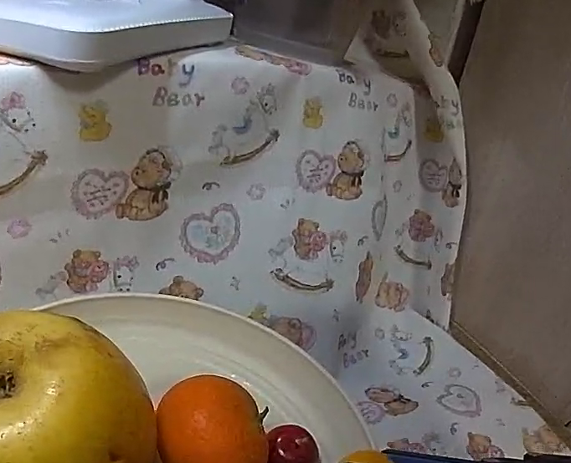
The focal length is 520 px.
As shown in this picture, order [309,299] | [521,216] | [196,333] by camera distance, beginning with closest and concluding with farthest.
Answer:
[196,333] < [309,299] < [521,216]

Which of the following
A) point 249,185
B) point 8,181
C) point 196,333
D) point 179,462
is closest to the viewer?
point 179,462

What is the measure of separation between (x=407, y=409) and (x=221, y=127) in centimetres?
19.4

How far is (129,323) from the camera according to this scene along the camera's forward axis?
247 millimetres

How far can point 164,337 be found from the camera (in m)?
0.251

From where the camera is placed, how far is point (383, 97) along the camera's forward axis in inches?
13.18

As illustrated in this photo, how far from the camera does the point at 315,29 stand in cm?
29.8

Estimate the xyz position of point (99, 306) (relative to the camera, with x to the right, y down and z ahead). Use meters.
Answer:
(-0.092, 0.035, 0.241)

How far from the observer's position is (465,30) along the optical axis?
356 mm

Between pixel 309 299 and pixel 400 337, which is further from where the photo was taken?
pixel 400 337

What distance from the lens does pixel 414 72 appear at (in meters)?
0.357

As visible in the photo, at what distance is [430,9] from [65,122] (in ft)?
0.948

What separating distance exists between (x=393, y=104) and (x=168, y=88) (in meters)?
0.173

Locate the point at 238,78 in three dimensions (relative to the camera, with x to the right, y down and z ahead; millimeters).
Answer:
(-21, -79, 254)

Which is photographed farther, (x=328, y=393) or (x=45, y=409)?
(x=328, y=393)

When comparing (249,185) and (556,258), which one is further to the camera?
(556,258)

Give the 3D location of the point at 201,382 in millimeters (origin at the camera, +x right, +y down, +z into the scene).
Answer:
(-31, 56, 183)

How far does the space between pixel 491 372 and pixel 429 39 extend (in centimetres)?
23.5

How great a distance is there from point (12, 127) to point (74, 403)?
12.0cm

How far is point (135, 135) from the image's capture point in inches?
8.95

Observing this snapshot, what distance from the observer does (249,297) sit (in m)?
0.295

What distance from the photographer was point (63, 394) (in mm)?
128

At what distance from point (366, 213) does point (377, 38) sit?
0.474 feet
